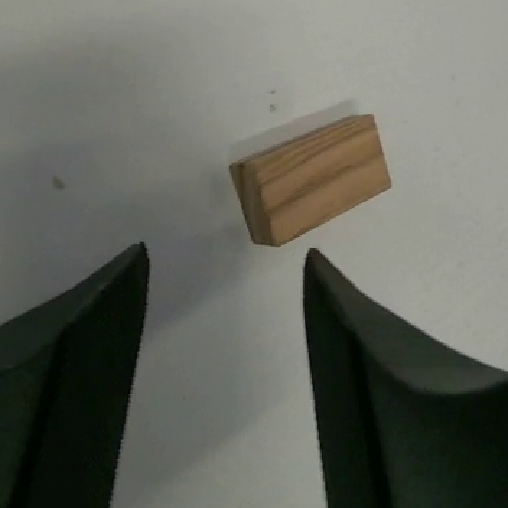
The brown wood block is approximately 31 mm in width.
